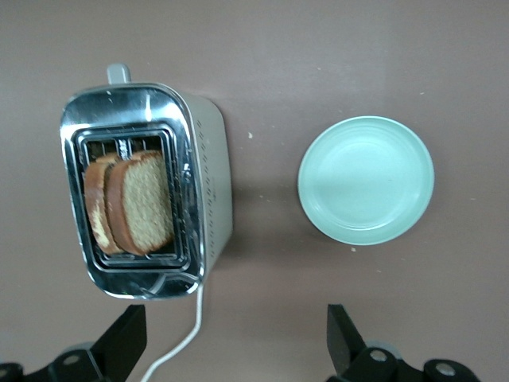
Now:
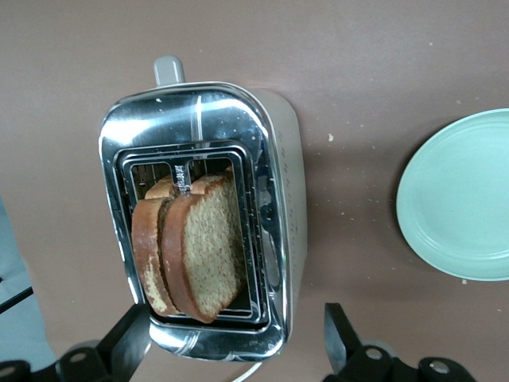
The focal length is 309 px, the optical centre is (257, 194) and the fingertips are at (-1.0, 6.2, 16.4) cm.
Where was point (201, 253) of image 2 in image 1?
[136, 201]
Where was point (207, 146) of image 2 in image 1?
[144, 127]
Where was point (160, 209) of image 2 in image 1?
[106, 169]
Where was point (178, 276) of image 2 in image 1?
[118, 213]
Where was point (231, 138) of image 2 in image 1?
[161, 121]
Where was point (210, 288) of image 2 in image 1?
[143, 229]
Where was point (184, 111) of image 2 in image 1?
[127, 101]
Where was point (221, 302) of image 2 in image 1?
[152, 243]
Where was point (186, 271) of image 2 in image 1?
[124, 211]
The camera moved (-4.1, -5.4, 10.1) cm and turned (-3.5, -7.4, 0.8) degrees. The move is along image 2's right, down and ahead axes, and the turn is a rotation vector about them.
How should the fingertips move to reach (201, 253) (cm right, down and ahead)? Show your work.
Same point in image 1: (136, 201)
Lens distortion: small
Without the rotation = (136, 201) rotated by (3.5, 7.4, -0.8) degrees = (180, 184)
Parallax in y = 184 - 253 = -69 px
Pixels from centre = 184 - 194 = -10 px
Depth = (focal length * move down - pixels from centre * move ahead) / parallax = (309 * (-5.4) - (-10) * 10.1) / (-69) = (-1668.6 - (-101)) / (-69) = -1567.6 / (-69) = 22.7 cm
Right of the camera = (x - centre x) * depth / focal length = (201 - 257) * 22.7 / 309 = -4.1 cm
Down from the camera = (y - centre y) * depth / focal length = (253 - 194) * 22.7 / 309 = 4.3 cm
From the fingertips = (right, down, depth) - fingertips = (-4.1, 4.3, 22.7) - (-1.0, 6.2, 16.4) = (-3.1, -1.9, 6.3) cm
Would closing now pinch that exact spot? no
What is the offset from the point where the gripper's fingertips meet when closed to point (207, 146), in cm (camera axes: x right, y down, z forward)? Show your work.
Same point in image 1: (144, 127)
Lens distortion: small
Without the rotation = (144, 127) rotated by (3.5, 7.4, -0.8) degrees = (185, 111)
Parallax in y = 111 - 146 = -35 px
Pixels from centre = 111 - 194 = -83 px
Depth = (focal length * move down - pixels from centre * move ahead) / parallax = (309 * (-5.4) - (-83) * 10.1) / (-35) = (-1668.6 - (-838.3)) / (-35) = -830.3 / (-35) = 23.7 cm
Right of the camera = (x - centre x) * depth / focal length = (207 - 257) * 23.7 / 309 = -3.8 cm
Down from the camera = (y - centre y) * depth / focal length = (146 - 194) * 23.7 / 309 = -3.7 cm
From the fingertips = (right, down, depth) - fingertips = (-3.8, -3.7, 23.7) - (-1.0, 6.2, 16.4) = (-2.8, -9.9, 7.3) cm
Would closing now pinch that exact spot? no
